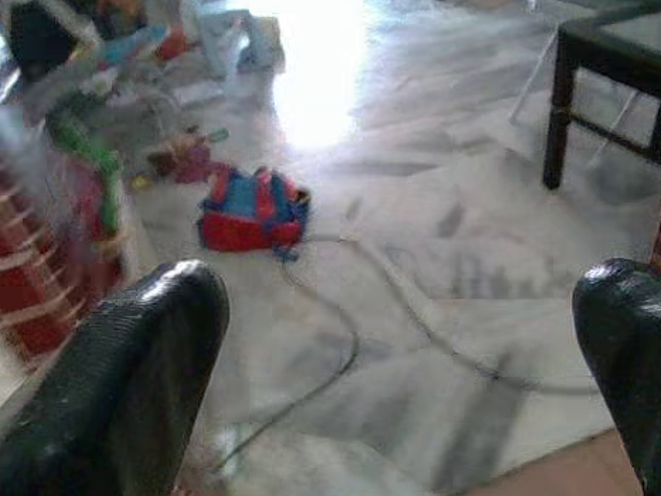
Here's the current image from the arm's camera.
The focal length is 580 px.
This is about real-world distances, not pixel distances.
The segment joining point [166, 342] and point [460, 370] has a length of 105 centimeters.
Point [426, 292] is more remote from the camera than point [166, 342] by 117 centimeters.
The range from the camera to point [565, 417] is 96 centimeters.
